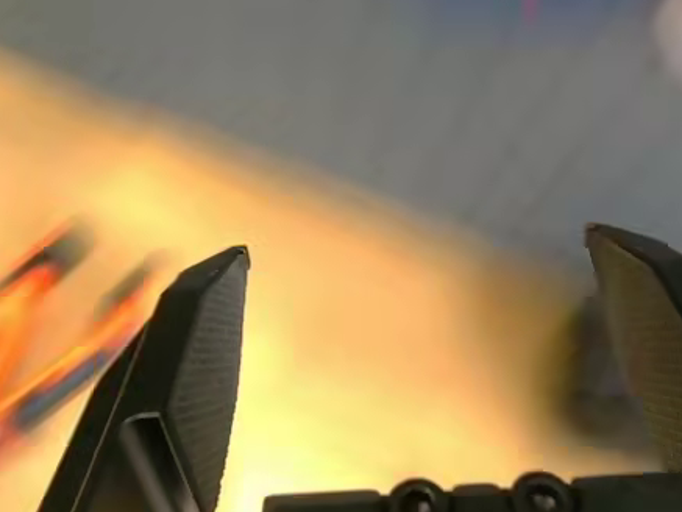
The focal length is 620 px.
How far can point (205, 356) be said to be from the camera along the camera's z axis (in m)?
0.092

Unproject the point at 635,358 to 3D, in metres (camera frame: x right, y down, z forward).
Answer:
(0.051, 0.018, 0.103)

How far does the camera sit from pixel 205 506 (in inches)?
3.43

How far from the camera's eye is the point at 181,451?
8.1 cm

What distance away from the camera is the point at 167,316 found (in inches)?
3.62

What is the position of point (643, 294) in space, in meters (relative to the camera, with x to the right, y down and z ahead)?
(0.050, 0.006, 0.099)

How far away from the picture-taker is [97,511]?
0.222 feet

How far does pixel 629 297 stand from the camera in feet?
0.343

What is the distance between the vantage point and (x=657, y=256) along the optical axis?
9.9 cm

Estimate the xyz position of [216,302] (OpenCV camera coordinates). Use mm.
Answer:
(-20, 7, 100)

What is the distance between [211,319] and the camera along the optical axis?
9.7 cm

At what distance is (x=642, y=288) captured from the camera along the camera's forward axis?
0.099 meters
